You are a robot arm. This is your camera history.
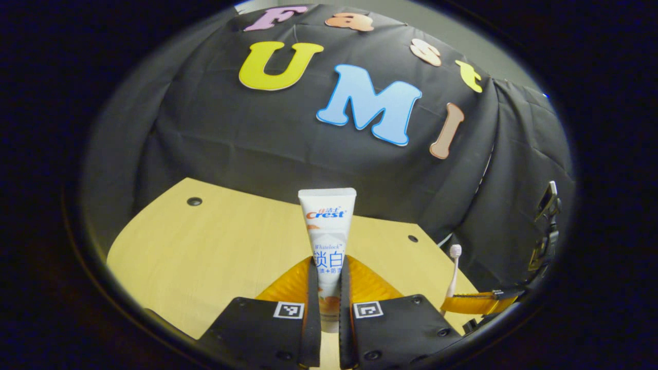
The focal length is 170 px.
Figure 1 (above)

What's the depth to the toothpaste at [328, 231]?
9.8 centimetres

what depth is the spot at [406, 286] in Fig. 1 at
38.7 centimetres

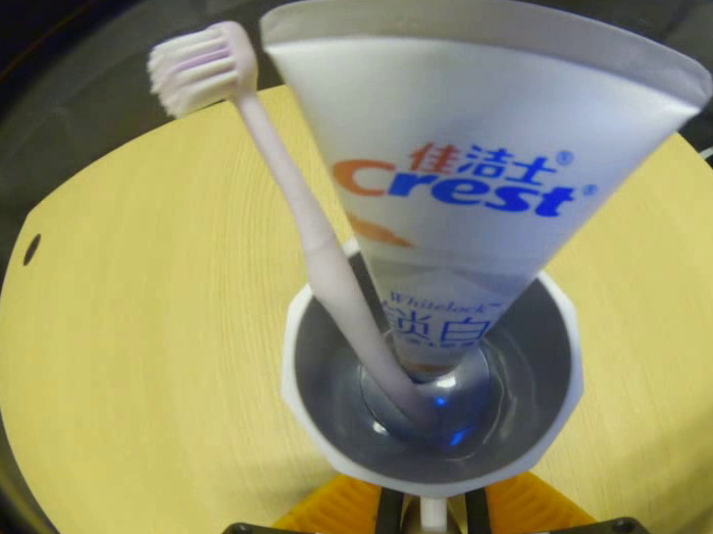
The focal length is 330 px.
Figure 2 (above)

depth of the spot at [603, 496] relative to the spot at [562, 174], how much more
8.8 centimetres

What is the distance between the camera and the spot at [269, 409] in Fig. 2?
18.8 centimetres

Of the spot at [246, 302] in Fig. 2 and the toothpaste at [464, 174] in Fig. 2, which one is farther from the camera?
The spot at [246, 302] in Fig. 2

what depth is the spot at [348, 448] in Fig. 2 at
8.0 centimetres

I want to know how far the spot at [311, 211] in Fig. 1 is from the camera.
9.1 centimetres

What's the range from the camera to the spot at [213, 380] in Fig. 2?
20.2 centimetres

